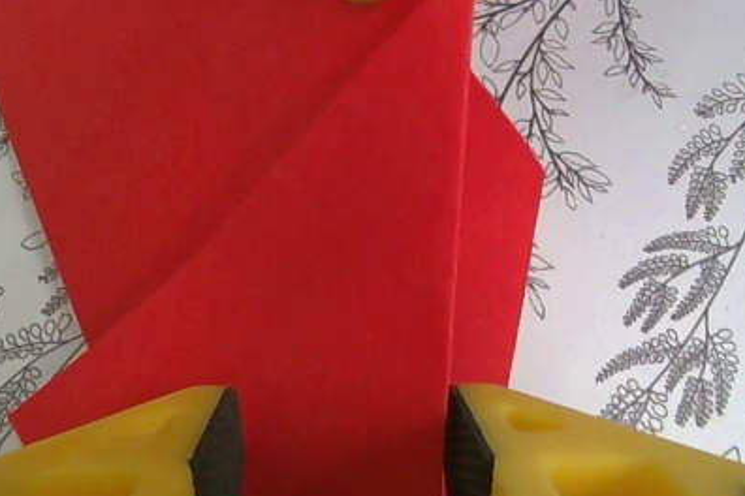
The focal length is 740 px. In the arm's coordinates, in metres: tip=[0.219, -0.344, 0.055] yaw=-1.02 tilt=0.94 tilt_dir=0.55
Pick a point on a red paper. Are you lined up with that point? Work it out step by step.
Red paper: pixel (315, 303)
Going straight down, the gripper lands at: (342, 417)
Offset right in the image ≈ -0.003 m
Offset up in the image ≈ 0.012 m
Image right, in the arm's axes = (cos(yaw), sin(yaw)) = (cos(-1.02), sin(-1.02)) = (0.523, -0.852)
Image up, in the arm's axes = (-sin(yaw), cos(yaw)) = (0.852, 0.523)
Move = offset right × image right + offset up × image up = -0.003 × (0.523, -0.852) + 0.012 × (0.852, 0.523) = (0.009, 0.009) m
New position = tip + move = (0.219, -0.344) + (0.009, 0.009) = (0.228, -0.335) m
Distance to move = √(0.009² + 0.009²) = 0.013 m
Lined up (within 0.02 m)? 0.013 < 0.02, so yes
